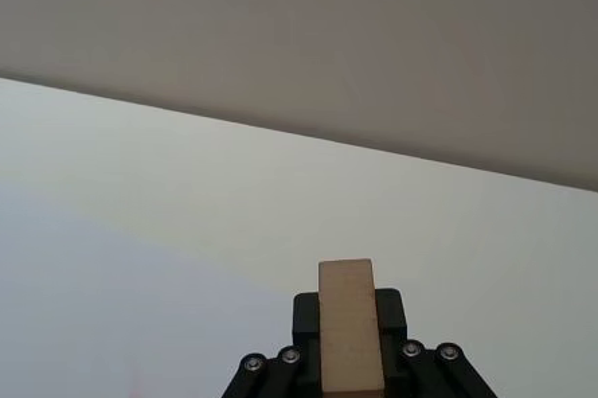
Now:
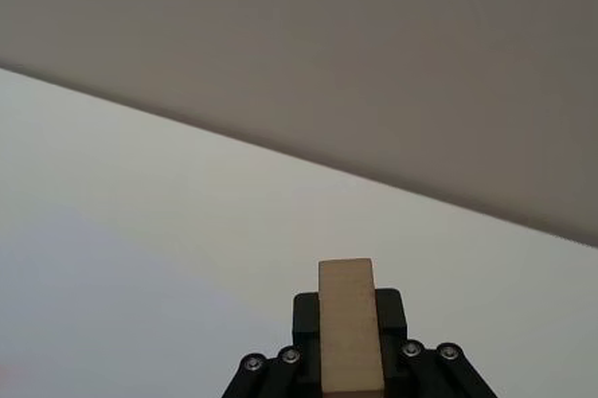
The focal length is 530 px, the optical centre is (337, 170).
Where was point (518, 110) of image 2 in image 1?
[396, 52]
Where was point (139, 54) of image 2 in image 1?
[39, 34]
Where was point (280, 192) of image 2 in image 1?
[185, 148]
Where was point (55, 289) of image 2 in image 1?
out of view
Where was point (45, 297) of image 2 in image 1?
out of view
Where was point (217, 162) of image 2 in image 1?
[123, 127]
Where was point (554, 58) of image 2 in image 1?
[420, 0]
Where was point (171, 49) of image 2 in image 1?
[70, 26]
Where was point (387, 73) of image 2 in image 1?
[277, 29]
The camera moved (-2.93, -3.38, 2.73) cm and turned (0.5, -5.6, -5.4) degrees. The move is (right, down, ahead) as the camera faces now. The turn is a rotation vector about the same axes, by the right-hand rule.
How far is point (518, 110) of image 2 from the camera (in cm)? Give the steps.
In image 1: (396, 52)
Lens distortion: small
Corrected for the turn = (396, 52) rotated by (-0.5, 5.6, 5.4) degrees = (460, 64)
Shift in x = 460 - 518 = -58 px
Pixels from centre = 460 - 337 = 123 px
Depth = (focal length * move right - pixels from centre * move ahead) / shift = (530 * (-2.93) - 123 * 2.73) / (-58) = (-1552.9 - 335.79) / (-58) = -1888.69 / (-58) = 32.6 cm
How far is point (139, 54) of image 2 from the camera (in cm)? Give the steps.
In image 1: (39, 34)
Lens distortion: small
Corrected for the turn = (39, 34) rotated by (-0.5, 5.6, 5.4) degrees = (117, 21)
Shift in y = 21 - 54 = -33 px
Pixels from centre = 21 - 170 = -149 px
Depth = (focal length * move down - pixels from centre * move ahead) / shift = (530 * (-3.38) - (-149) * 2.73) / (-33) = (-1791.4 - (-406.77)) / (-33) = -1384.63 / (-33) = 42.0 cm
